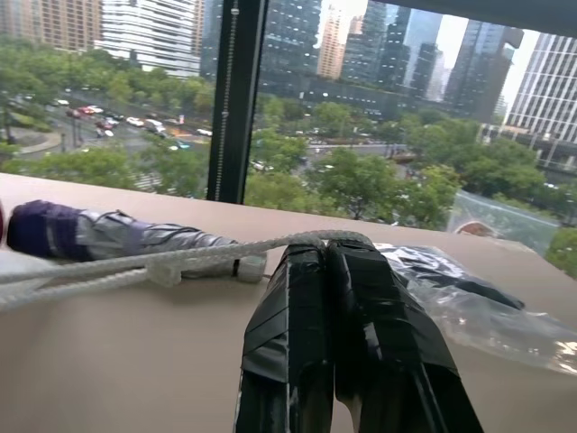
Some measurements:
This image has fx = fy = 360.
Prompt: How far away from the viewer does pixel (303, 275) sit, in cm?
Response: Estimated at 7.3 cm.

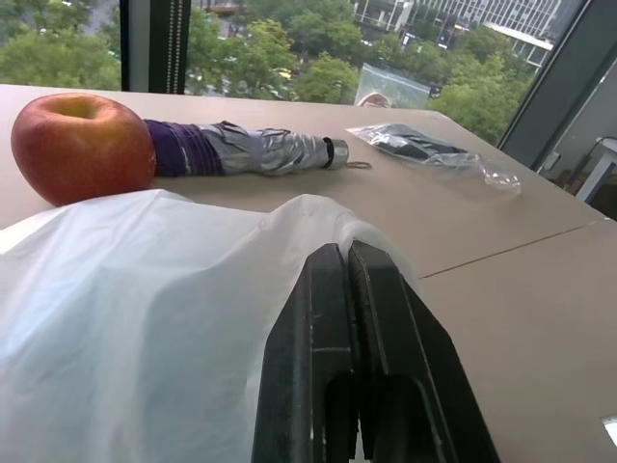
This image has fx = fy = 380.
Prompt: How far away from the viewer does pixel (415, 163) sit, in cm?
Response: Estimated at 51.2 cm.

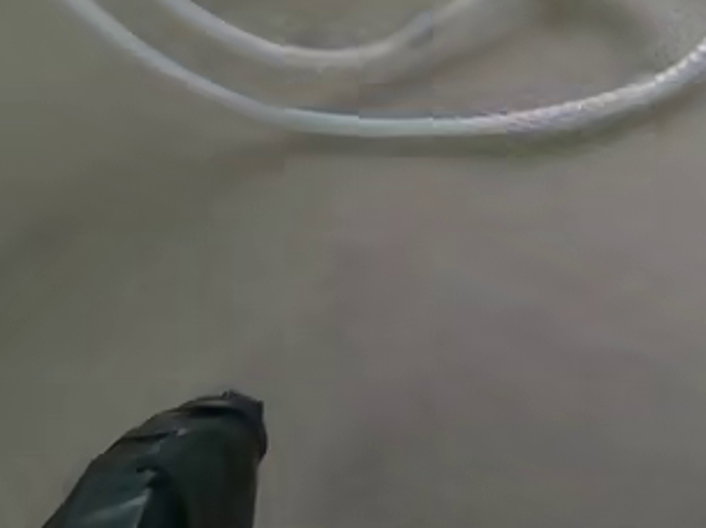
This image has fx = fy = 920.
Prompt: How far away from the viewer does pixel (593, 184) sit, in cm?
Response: Estimated at 13.8 cm.

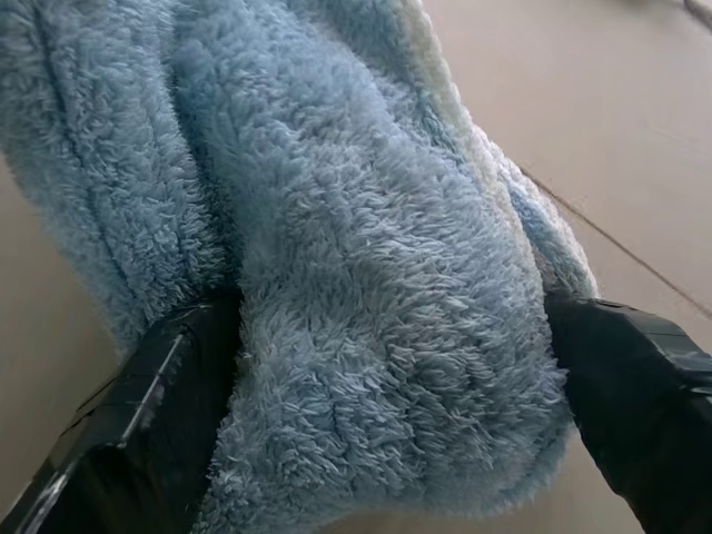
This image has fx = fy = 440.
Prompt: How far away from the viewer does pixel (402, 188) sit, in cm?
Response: Estimated at 7.6 cm.

